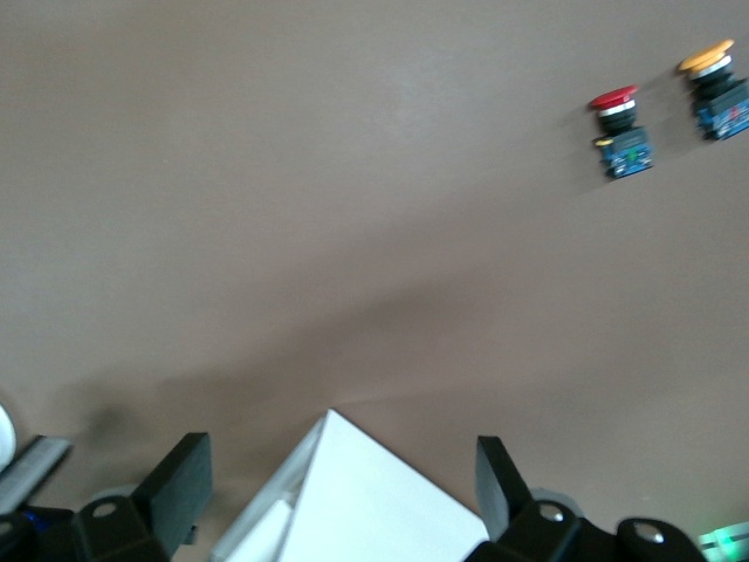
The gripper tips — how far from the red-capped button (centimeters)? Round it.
41 centimeters

